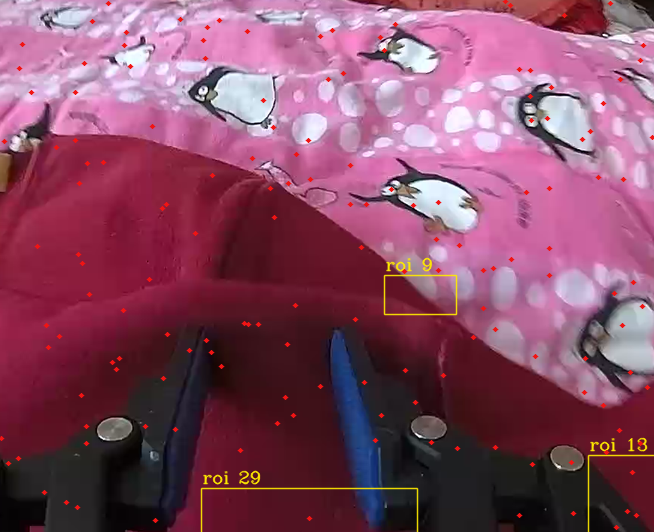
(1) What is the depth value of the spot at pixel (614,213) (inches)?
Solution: 8.0 inches
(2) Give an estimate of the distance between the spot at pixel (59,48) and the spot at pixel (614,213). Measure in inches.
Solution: 15.6 inches
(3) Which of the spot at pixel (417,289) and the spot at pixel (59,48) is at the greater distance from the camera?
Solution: the spot at pixel (59,48)
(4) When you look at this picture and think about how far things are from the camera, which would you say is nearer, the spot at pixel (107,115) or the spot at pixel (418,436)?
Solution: the spot at pixel (418,436)
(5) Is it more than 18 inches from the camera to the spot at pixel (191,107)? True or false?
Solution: false
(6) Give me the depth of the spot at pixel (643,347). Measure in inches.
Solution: 6.9 inches
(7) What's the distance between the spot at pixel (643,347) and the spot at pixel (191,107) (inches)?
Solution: 9.9 inches
